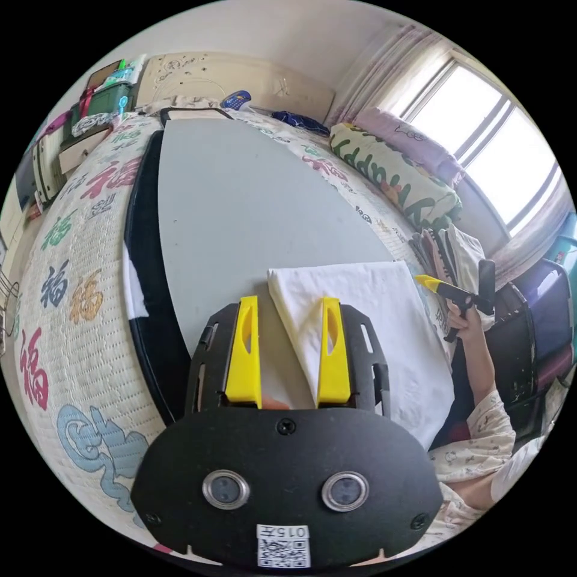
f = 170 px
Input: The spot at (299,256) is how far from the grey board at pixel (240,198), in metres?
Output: 0.20 metres
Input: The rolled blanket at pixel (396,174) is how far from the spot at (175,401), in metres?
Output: 1.45 metres
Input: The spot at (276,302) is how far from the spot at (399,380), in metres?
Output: 0.26 metres
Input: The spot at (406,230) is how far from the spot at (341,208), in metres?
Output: 0.55 metres
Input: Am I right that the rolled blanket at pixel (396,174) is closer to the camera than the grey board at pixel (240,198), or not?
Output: No
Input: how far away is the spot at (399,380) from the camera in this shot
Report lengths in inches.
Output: 10 inches
